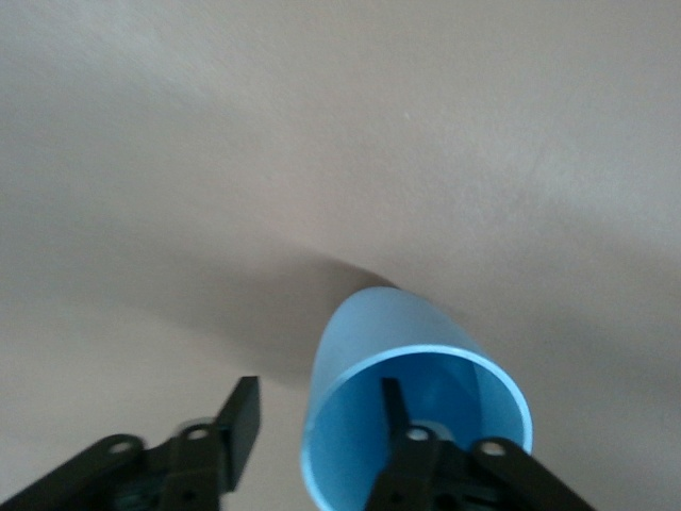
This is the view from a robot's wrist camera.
Q: The point at (663, 105) vs the cup at (368, 341), which is nearer the lens?
A: The cup at (368, 341).
Q: Distance of the point at (527, 220) from the lens?
A: Roughly 21.2cm.
Q: What's the camera depth reading for the point at (238, 308)?
A: Roughly 22.0cm.
Q: Tell me if the point at (234, 183) is beyond 10cm from the camera. Answer yes or no.
A: Yes.
Q: distance camera the point at (624, 314)
A: Roughly 22.5cm.
Q: Give the depth of the point at (162, 127) relative to the camera.
A: Roughly 19.7cm.
Q: The point at (196, 362) is how far from the camera?
A: Roughly 22.7cm.
Q: Distance between the point at (234, 183) and the cup at (368, 341) please
A: Roughly 11.7cm.
